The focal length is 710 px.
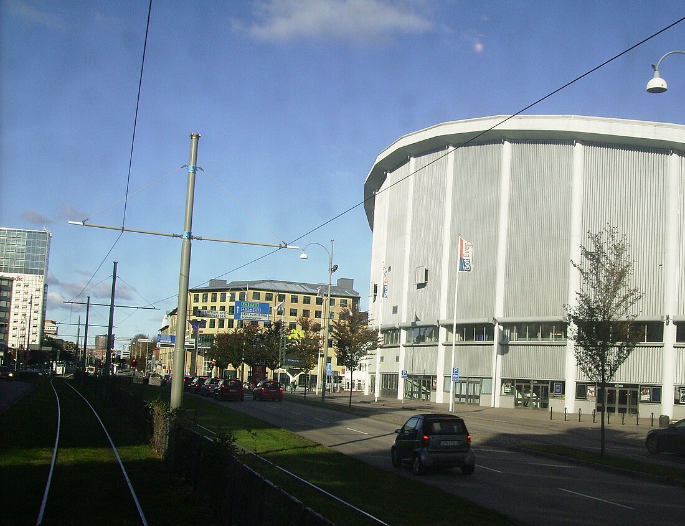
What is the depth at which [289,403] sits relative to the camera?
5475cm

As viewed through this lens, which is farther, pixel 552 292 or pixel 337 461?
pixel 552 292

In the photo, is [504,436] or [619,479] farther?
[504,436]

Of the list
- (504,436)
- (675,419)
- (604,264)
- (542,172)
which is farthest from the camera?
(542,172)

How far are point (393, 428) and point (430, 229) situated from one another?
35605 mm

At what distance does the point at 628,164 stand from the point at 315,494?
47.6 metres

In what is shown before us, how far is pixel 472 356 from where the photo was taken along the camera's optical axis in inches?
2438

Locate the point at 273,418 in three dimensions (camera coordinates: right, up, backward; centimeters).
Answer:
(-352, -797, -3619)

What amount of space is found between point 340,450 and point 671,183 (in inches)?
1538

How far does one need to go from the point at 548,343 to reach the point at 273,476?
43.0 m

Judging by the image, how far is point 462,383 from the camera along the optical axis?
63.3 m

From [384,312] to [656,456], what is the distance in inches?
2053

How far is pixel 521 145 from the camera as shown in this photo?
6016cm

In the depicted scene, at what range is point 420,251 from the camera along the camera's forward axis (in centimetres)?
6938

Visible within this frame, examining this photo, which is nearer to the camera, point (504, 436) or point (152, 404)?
point (152, 404)

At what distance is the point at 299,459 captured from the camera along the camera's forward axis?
66.1 feet

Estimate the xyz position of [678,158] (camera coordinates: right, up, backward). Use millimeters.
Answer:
(24720, 7698, -52031)

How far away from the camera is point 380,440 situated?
27.9m

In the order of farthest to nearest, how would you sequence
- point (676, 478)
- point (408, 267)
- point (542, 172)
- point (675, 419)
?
1. point (408, 267)
2. point (542, 172)
3. point (675, 419)
4. point (676, 478)

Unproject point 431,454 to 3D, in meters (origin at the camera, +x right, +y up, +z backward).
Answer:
(2.27, -4.90, -18.11)

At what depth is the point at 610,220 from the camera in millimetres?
54375

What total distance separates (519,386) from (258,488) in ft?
170

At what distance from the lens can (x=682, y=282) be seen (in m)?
50.4
